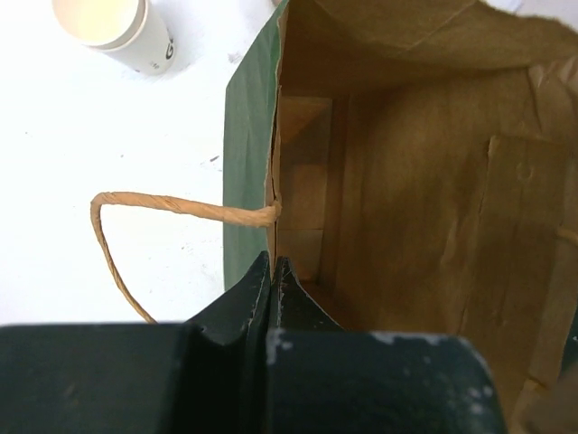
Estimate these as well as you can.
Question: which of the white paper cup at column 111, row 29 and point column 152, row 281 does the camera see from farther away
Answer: point column 152, row 281

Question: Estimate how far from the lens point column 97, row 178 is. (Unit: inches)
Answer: 18.5 inches

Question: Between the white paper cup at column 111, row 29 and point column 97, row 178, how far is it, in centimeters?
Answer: 20.4 centimeters

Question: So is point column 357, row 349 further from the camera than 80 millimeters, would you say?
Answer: no

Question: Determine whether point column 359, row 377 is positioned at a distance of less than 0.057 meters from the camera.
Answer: yes

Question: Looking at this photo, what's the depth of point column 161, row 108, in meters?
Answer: 0.458 meters

